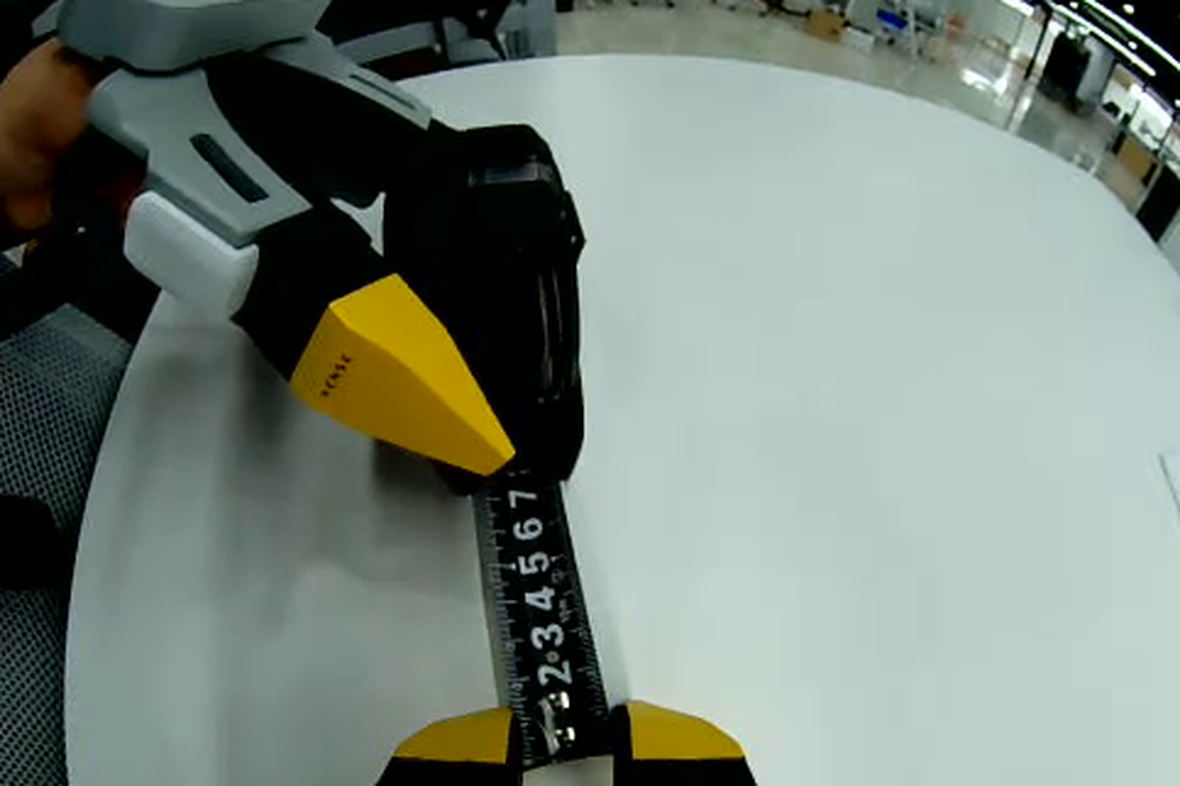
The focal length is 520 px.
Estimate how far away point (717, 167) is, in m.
0.245
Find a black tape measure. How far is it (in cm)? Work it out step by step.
Location: (546, 652)
Edge pixels: (491, 628), (584, 607)
Apparent size = sqrt((584 - 491)**2 + (628 - 607)**2) = 95 px
True size ~ 2.2 cm
Depth = focal length * true size / apparent size = 520 * 2.2 / 95 = 12.0 cm
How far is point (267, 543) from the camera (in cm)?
14.9
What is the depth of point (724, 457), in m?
0.162
